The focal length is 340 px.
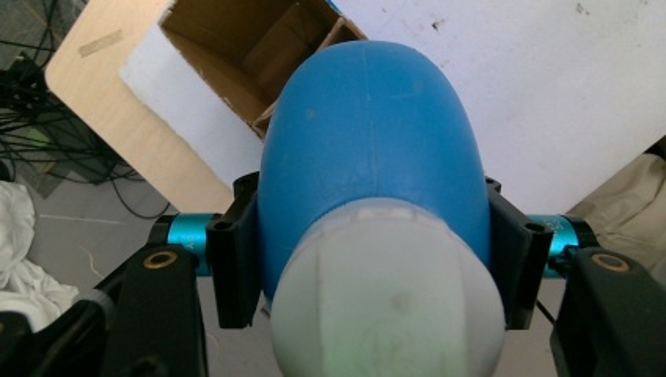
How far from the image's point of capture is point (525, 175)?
387 millimetres

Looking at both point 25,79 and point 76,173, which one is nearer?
point 25,79

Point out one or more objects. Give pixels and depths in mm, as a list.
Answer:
- bottle (369,148): 80 mm
- box (247,46): 381 mm

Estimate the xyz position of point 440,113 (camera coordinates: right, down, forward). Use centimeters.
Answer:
(2.8, -2.0, 8.9)

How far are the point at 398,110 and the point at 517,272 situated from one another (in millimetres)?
48

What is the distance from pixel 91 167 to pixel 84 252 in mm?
368

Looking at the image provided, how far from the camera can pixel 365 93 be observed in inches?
3.43

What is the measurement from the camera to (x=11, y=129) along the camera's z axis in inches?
42.58

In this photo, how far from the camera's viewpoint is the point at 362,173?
7.8 centimetres

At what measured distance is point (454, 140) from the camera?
8.8cm

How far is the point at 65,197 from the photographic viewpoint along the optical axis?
1333mm

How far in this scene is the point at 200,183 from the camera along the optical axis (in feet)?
1.527

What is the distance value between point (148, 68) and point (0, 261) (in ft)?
4.893

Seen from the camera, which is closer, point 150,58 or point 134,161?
point 150,58

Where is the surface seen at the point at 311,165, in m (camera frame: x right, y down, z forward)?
(-0.005, -0.006, 0.082)

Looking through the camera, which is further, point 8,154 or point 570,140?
point 8,154

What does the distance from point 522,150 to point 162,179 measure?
460 mm

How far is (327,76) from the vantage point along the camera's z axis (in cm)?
9.2
